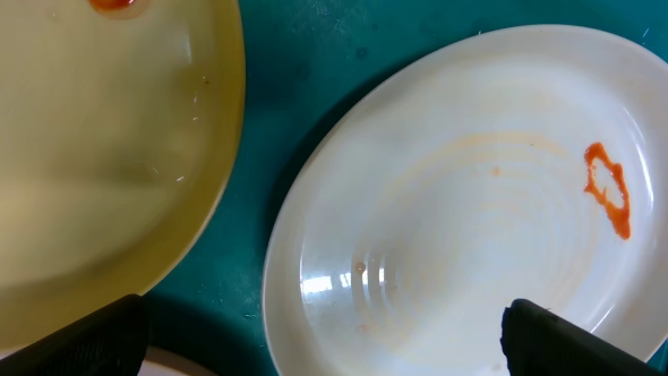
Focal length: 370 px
[request] Say whether the spot at pixel (481, 15) is located less than 0.2 m from the camera that shot this.
[reply] Yes.
[request] Estimate how far the spot at pixel (60, 104) lies from the spot at pixel (359, 36) in the physical scene. Roughly is fine.
[reply] 0.10 m.
[request] the depth at the spot at pixel (230, 128)? Roughly is fine.
[reply] 0.11 m.
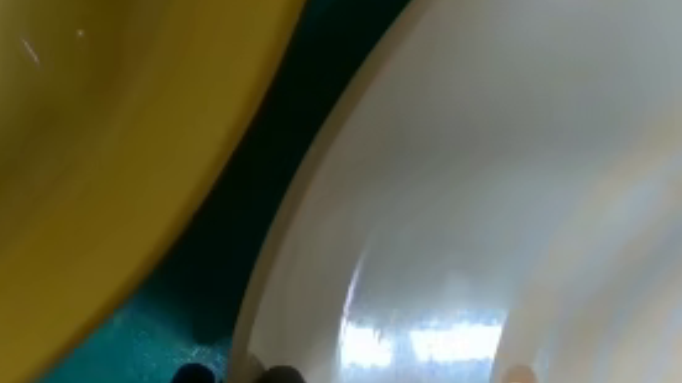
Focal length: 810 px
[request] Say whether the spot at pixel (67, 228) is located less than 0.2 m from the camera that shot this.
[reply] Yes.
[request] Estimate how far the spot at pixel (6, 344) lies from the spot at pixel (502, 8) in the physical scene. Roughly is fine.
[reply] 0.07 m.
[request] the depth at the spot at pixel (332, 174)? Roughly is fine.
[reply] 0.09 m.
